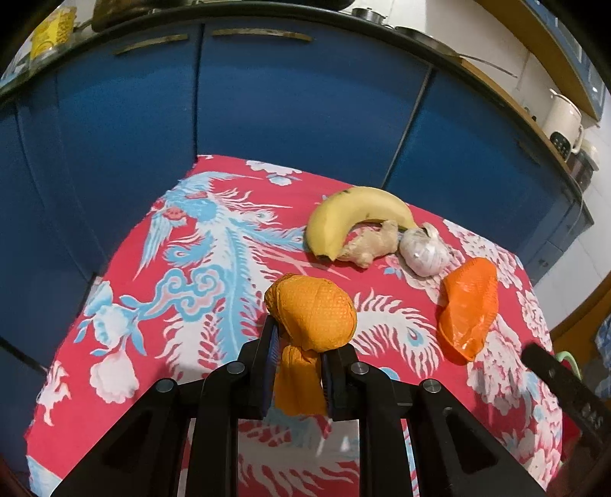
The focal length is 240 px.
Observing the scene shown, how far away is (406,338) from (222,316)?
0.455ft

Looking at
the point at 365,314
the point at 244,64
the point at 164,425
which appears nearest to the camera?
the point at 164,425

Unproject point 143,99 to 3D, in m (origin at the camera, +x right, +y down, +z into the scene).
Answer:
(-0.279, -0.288, 0.275)

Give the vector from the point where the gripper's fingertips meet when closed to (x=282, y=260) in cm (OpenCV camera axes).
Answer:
(-1.4, -3.5, 6.2)

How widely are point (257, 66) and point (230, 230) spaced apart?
0.28 metres

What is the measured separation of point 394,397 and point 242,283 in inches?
5.28

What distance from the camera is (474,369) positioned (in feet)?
0.50

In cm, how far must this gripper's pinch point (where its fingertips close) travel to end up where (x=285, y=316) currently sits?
3.8

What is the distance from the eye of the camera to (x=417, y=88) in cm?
28.8

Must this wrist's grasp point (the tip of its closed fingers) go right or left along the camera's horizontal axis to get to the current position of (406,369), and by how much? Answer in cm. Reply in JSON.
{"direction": "right", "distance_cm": 7.8}

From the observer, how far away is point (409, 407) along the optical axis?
0.06 m

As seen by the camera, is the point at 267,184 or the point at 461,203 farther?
the point at 461,203

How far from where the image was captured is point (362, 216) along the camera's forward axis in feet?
0.74

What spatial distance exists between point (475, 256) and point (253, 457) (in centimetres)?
34.1

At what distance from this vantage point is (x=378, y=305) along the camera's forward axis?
0.18m

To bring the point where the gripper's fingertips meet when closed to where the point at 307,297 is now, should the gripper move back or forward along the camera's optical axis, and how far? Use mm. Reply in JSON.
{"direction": "back", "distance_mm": 39}

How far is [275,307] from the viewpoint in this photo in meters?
0.10

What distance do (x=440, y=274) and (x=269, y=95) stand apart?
357mm

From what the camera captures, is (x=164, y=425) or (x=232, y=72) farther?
(x=232, y=72)

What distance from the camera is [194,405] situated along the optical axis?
64 millimetres

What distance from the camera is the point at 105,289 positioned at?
138 millimetres

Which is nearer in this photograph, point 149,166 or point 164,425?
point 164,425

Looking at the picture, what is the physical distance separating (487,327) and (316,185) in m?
0.25

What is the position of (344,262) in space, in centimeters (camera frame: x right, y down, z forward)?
(3.9, 0.1, 20.5)

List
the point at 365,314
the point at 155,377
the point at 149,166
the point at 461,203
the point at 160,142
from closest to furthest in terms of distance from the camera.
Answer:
the point at 155,377 < the point at 365,314 < the point at 160,142 < the point at 149,166 < the point at 461,203

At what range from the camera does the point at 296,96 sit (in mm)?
315

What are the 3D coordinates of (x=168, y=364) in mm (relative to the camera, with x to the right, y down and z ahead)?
(-82, 64, 119)
